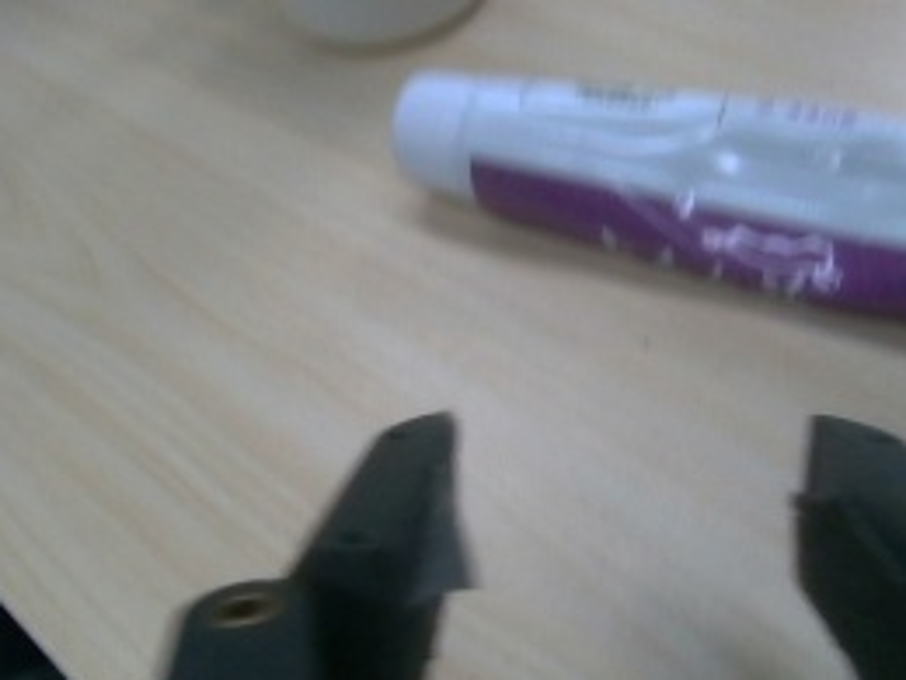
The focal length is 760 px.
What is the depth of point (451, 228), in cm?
19.1
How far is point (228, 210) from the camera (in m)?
0.21
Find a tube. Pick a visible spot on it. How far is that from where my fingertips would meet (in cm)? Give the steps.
Where the fingertips would meet: pixel (619, 476), depth ≈ 11.2 cm
Tube: pixel (851, 217), depth ≈ 14.7 cm
Forward = object depth - fingertip depth = 14.7 - 11.2 = 3.5 cm
Right of the fingertips ≈ 4.8 cm
Down from the fingertips ≈ -4.8 cm
Straight-line distance = √(forward² + right² + down²) = √(3.5² + 4.8² + (-4.8)²) = 7.6 cm
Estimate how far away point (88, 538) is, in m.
0.16
